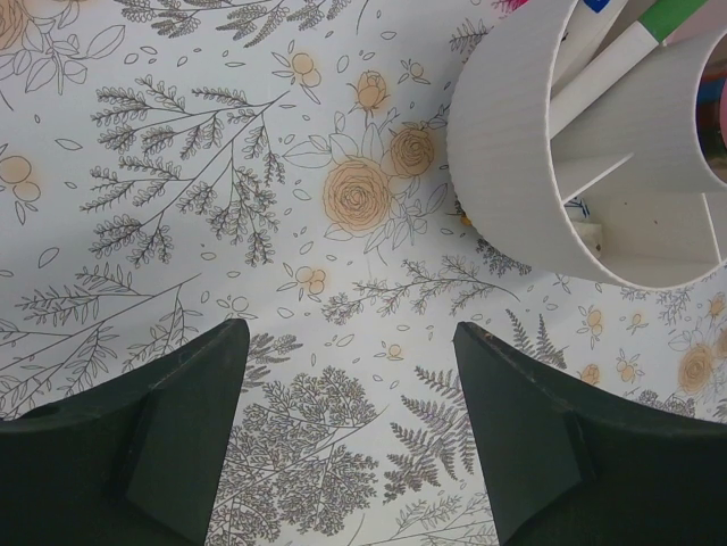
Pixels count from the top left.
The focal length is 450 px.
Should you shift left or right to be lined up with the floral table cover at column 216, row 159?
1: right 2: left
2
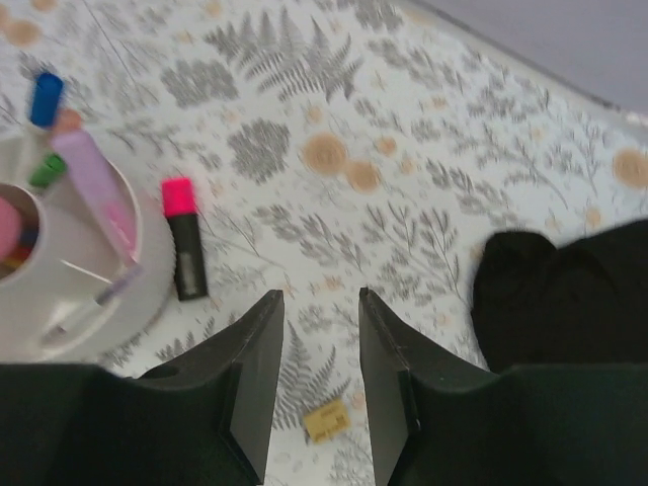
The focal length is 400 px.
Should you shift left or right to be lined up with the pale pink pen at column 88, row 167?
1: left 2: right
1
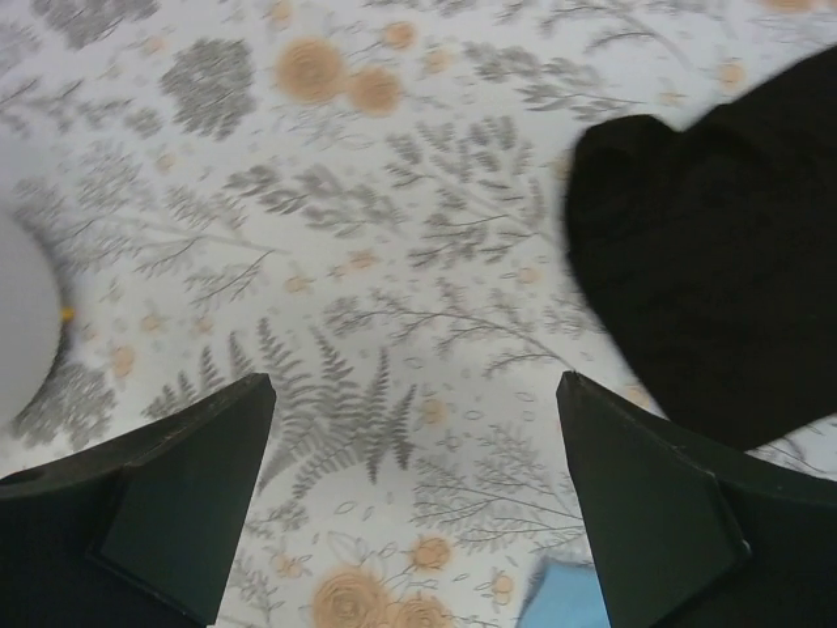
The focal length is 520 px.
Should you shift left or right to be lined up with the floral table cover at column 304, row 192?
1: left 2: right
1
